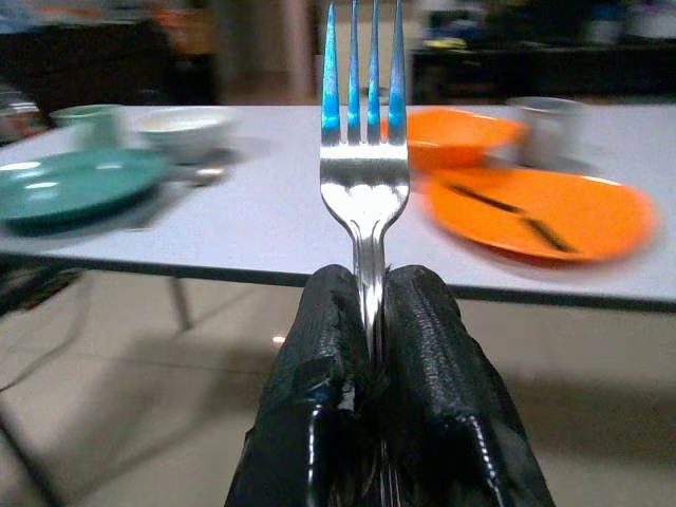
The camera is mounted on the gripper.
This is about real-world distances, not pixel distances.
**Question:** how far is it the point at (195, 273) to the point at (353, 181)
Round it.
**Answer:** 33 centimeters

**Question:** Which is at a greater distance from the camera, the fork at (363, 191) or the point at (195, 273)?
**Answer:** The point at (195, 273)

**Question:** What's the camera's distance to the point at (353, 181)? Round it.
**Answer:** 12 centimeters

**Question:** Please tell me the depth of the point at (92, 255) as seen from the camera. Round it.
**Answer:** 44 centimeters

